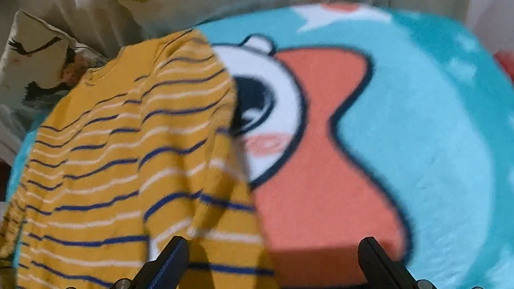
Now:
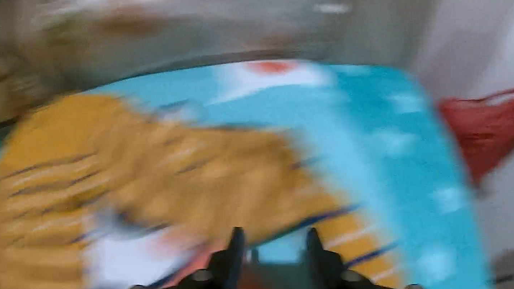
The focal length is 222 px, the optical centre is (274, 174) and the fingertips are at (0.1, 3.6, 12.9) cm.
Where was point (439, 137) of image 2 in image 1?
[503, 78]
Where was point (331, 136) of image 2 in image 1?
[409, 60]
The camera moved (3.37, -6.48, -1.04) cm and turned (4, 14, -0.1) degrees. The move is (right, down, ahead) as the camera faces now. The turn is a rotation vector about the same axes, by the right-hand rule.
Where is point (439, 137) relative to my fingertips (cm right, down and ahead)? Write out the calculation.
In image 1: (503, 78)
Lens distortion: too large to triangulate
Depth ~ 23.9 cm
Right of the camera ~ 22.6 cm
Down from the camera ~ -5.1 cm
From the fingertips = (right, down, depth) - fingertips = (22.6, -5.1, 23.9) - (0.1, 3.6, 12.9) = (22.5, -8.7, 11.0) cm
Between the fingers? no
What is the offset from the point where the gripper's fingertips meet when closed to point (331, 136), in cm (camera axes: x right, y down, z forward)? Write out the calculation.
In image 1: (409, 60)
Lens distortion: too large to triangulate
Depth ~ 22.0 cm
Right of the camera ~ 5.8 cm
Down from the camera ~ -3.9 cm
From the fingertips = (right, down, depth) - fingertips = (5.8, -3.9, 22.0) - (0.1, 3.6, 12.9) = (5.7, -7.5, 9.1) cm
Between the fingers? no
